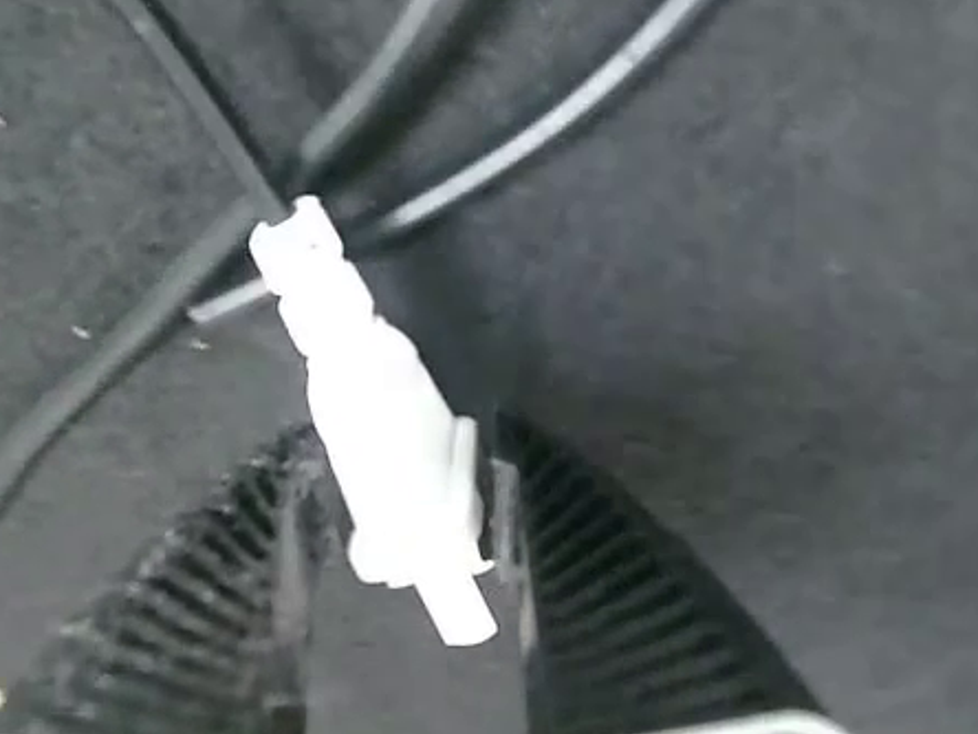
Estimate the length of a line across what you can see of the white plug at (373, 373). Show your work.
Real size ~ 5.7 cm
Edge pixels: (318, 200), (462, 645)
Size in pixels = sqrt((462 - 318)**2 + (645 - 200)**2) = 468 px
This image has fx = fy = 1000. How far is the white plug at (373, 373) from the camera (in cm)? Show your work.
Distance = focal length * real size / size in pixels = 1000 * 5.7 / 468 = 12.2 cm
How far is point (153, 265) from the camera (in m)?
0.12
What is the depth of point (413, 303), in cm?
12.0
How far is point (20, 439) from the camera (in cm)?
14.0
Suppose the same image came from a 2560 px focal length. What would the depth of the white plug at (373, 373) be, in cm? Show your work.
Distance = focal length * real size / size in pixels = 2560 * 5.7 / 468 = 31.2 cm
